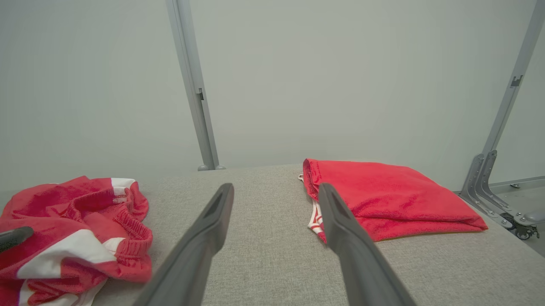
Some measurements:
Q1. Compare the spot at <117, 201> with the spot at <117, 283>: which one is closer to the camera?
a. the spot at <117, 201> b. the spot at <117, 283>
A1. b.

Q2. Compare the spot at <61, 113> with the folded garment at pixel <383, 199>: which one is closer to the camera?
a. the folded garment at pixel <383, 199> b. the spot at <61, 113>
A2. a.

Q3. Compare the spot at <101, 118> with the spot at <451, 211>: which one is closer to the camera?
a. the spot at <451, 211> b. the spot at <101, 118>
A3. a.

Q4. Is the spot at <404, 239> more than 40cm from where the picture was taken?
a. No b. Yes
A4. a.

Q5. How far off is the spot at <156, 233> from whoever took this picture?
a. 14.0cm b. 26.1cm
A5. b.

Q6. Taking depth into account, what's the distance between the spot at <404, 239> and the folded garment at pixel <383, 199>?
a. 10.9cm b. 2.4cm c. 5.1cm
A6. c.

